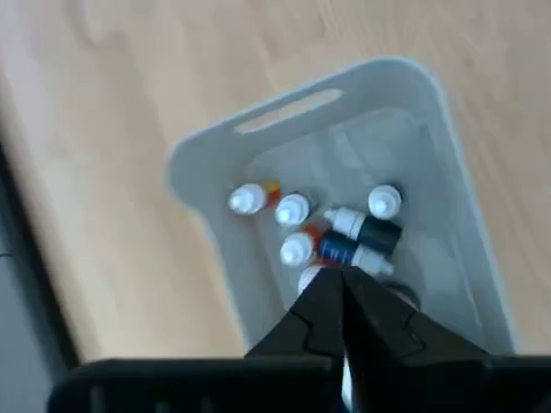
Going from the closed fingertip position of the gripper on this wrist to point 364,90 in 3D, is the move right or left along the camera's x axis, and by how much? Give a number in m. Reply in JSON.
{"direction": "right", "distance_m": 0.024}

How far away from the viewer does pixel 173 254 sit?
279mm

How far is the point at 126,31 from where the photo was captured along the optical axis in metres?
0.268

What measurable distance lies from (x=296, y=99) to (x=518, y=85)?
0.122 m

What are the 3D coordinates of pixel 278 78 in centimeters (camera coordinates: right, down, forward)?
(0.2, -8.0, 23.3)

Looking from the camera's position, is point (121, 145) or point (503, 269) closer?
point (503, 269)

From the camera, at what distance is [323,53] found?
221 mm

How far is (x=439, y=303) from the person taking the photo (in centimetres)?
21.2

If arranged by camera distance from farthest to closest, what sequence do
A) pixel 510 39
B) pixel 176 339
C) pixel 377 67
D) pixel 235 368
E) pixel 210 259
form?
1. pixel 176 339
2. pixel 210 259
3. pixel 510 39
4. pixel 377 67
5. pixel 235 368

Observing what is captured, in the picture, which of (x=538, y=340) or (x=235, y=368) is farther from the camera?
(x=538, y=340)

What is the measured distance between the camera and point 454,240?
0.670 ft

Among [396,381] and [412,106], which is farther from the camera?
[412,106]

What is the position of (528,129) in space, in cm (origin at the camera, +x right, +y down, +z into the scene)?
(13.3, -4.1, 18.6)

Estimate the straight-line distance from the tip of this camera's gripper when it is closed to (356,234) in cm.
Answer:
10.1

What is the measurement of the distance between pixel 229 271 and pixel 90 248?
16.0 centimetres

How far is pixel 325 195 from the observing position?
0.229m

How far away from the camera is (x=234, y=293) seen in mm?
207

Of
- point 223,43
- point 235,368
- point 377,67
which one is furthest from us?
point 223,43

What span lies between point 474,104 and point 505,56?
2.8 cm

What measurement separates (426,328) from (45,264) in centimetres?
34.7

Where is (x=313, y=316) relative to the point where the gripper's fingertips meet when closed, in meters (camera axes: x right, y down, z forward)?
(-0.010, 0.001, -0.036)

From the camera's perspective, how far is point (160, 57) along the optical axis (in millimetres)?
262

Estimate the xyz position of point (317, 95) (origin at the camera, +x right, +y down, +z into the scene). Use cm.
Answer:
(1.9, -5.1, 17.1)

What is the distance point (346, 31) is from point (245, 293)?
162mm

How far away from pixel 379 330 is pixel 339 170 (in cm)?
16.5

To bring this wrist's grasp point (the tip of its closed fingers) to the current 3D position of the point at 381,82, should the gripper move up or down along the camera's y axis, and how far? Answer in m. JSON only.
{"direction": "up", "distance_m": 0.076}

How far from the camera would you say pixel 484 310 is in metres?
0.201
